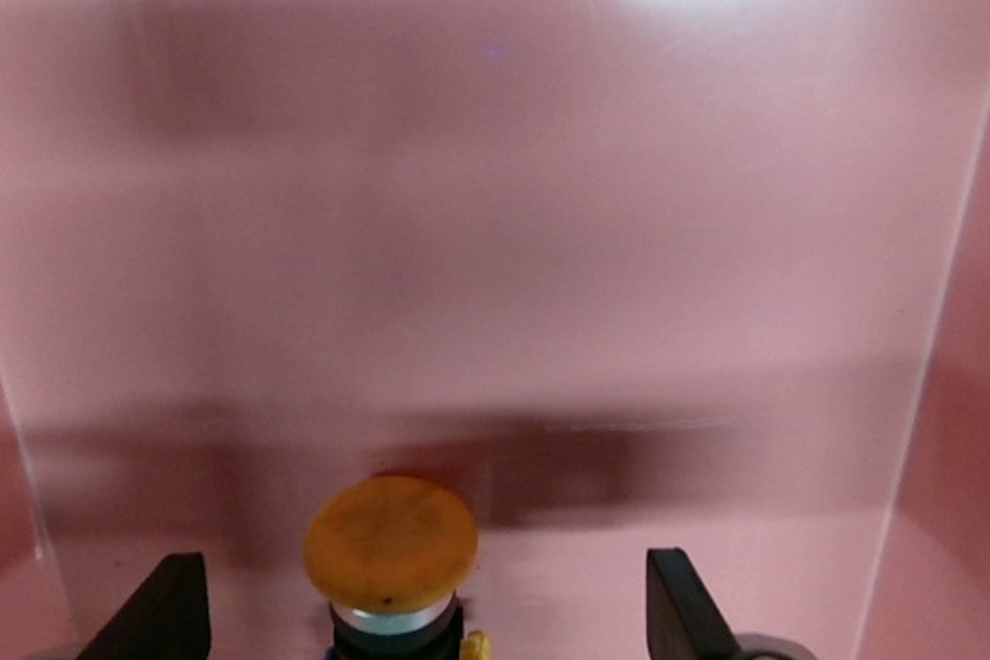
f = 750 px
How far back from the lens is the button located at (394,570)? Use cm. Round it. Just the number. 16
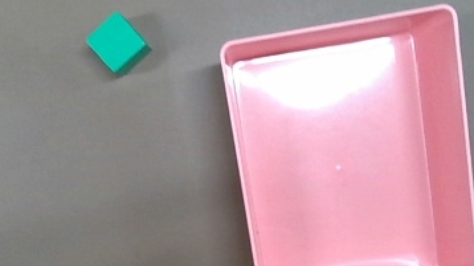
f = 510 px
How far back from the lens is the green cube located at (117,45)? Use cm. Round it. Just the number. 57
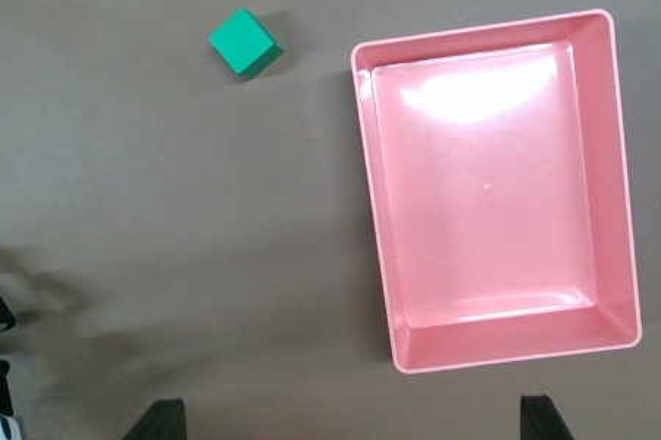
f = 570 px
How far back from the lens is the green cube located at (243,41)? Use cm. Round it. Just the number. 58
